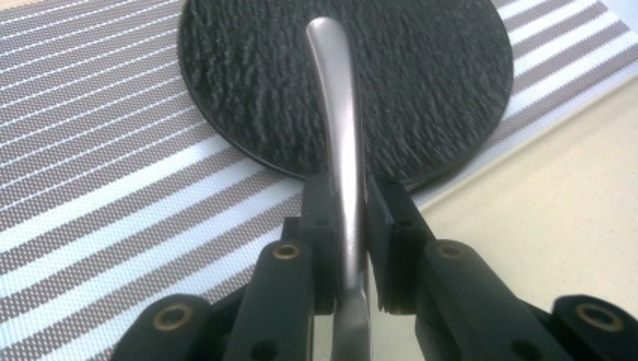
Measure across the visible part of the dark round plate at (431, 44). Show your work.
Actual size ≈ 18.8 cm
Edge pixels: (190, 91), (509, 91)
Size in the image = 509 - 190 = 319 px
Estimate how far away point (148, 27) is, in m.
0.221
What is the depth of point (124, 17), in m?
0.223
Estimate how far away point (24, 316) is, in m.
0.153
